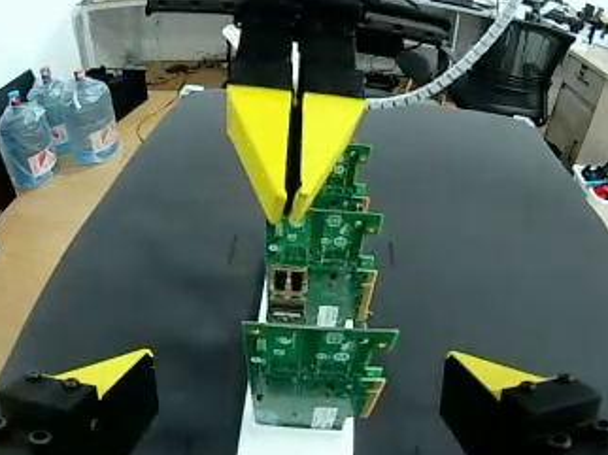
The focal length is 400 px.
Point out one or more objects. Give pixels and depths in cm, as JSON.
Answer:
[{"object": "white holder", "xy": [295, 454], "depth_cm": 24.6}]

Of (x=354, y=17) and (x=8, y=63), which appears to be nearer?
(x=354, y=17)

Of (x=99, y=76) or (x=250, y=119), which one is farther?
(x=99, y=76)

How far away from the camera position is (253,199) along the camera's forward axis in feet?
1.534

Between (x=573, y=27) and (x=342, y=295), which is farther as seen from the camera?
(x=573, y=27)

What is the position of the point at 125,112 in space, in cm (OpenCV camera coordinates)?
(-114.9, -73.5, 230.1)

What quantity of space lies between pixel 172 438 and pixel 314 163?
0.242m

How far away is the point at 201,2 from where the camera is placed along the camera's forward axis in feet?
0.491

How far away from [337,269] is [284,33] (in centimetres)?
14.4

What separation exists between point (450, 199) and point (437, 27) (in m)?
0.355

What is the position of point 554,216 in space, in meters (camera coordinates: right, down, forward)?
(0.345, -0.013, 0.470)

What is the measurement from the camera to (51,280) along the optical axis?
0.348 metres

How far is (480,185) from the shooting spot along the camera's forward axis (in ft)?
1.680

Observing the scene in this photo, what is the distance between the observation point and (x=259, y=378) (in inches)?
7.43

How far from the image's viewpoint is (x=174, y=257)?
0.390 meters

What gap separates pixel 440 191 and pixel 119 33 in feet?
10.694

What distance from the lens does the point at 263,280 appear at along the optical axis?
0.375m

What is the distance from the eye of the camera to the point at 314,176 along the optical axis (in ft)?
0.376
